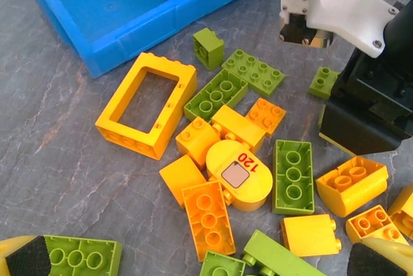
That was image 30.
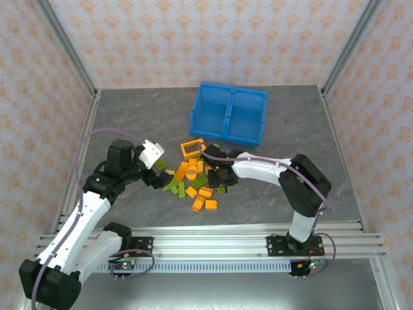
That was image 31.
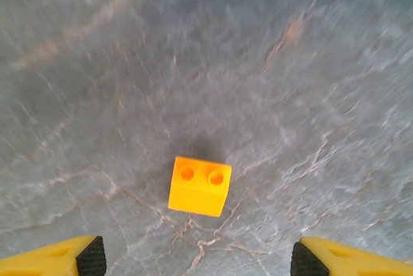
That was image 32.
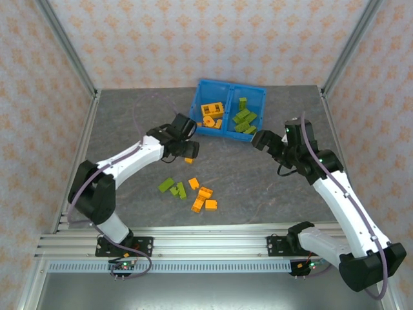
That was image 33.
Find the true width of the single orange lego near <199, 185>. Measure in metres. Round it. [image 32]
My estimate is 0.03 m.
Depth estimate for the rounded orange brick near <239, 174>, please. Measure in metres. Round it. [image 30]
Roughly 0.26 m from the viewpoint.
